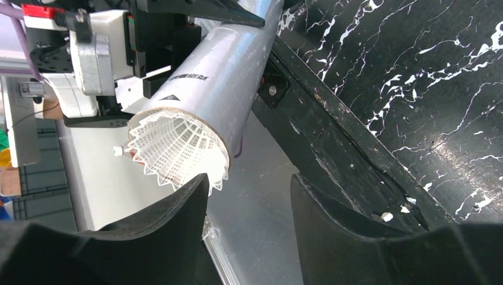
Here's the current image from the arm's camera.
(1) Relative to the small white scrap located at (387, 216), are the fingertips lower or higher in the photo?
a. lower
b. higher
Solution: b
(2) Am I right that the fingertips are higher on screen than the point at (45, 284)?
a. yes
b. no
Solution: a
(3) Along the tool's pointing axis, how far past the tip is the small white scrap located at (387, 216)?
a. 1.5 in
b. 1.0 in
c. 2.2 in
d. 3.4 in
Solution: d
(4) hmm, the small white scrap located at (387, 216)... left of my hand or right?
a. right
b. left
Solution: a
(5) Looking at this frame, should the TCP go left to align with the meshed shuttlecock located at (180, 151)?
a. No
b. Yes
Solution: b
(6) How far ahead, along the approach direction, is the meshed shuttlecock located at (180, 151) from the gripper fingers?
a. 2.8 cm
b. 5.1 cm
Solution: a
